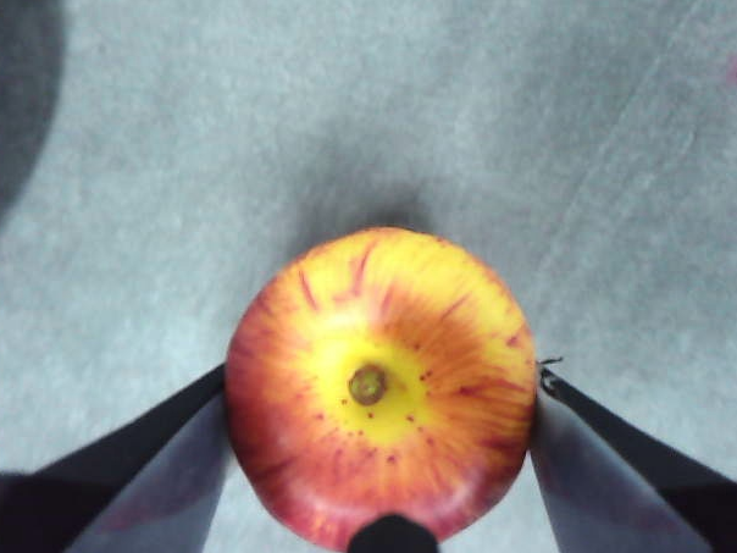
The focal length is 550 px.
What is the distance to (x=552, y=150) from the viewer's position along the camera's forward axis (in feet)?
0.561

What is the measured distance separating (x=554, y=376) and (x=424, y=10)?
119 millimetres

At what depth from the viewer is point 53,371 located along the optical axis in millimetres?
170

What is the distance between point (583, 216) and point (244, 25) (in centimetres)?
12.0

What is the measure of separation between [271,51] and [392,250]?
94 millimetres

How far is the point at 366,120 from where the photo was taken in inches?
6.65

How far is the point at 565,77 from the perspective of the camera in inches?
6.69

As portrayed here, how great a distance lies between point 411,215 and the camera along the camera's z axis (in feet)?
0.560

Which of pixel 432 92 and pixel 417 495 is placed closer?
pixel 417 495

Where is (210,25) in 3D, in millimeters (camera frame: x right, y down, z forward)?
(-47, -76, 167)

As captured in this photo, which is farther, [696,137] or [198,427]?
[696,137]

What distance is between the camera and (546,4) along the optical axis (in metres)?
0.169

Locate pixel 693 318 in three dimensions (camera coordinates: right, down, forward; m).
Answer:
(0.104, 0.013, 0.175)

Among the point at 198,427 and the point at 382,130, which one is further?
the point at 382,130

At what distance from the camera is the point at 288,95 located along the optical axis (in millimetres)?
168

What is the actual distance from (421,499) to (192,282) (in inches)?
4.04

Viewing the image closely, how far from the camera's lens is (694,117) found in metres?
0.172

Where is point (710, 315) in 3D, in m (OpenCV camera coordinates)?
(0.110, 0.013, 0.175)

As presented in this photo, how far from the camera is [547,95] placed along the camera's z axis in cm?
17.0

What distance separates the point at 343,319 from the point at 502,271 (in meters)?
0.086

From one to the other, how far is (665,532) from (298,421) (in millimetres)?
62
